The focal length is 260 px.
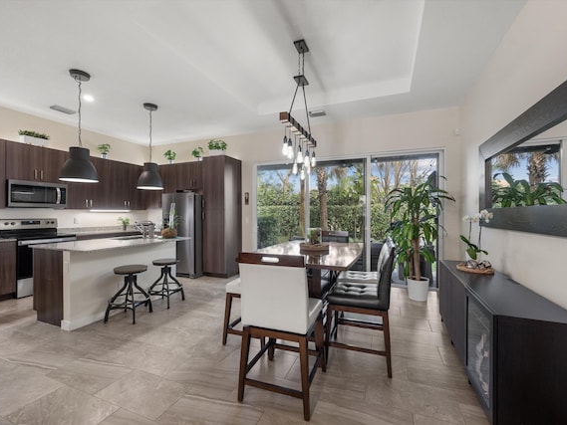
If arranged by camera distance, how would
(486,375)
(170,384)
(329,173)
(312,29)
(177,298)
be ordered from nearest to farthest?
1. (486,375)
2. (170,384)
3. (312,29)
4. (177,298)
5. (329,173)

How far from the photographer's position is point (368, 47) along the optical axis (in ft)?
9.12

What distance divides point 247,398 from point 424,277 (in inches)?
129

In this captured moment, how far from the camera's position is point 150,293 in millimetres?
3539

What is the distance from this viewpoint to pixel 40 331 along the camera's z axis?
283 cm

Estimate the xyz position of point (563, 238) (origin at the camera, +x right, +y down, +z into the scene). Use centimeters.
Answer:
(165, 15, 150)

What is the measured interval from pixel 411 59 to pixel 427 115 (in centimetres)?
135

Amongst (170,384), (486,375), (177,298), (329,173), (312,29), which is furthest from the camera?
(329,173)

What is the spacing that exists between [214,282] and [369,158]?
11.6 feet

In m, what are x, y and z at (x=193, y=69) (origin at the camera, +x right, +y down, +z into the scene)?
(-1.05, -1.69, 3.09)

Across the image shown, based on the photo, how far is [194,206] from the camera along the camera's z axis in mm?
5086

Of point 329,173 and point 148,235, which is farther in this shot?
point 329,173

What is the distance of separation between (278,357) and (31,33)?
12.4ft

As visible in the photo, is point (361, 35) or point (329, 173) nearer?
point (361, 35)

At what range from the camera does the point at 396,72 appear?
332cm

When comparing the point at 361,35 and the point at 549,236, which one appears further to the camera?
the point at 361,35

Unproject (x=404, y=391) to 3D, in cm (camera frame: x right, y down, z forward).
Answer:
(86, 128, 184)

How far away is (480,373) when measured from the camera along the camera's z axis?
164cm

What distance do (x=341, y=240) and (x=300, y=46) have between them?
2.43m

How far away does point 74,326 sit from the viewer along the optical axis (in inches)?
113

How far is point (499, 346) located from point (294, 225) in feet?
12.9

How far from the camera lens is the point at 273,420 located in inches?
63.2

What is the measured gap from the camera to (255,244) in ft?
17.7
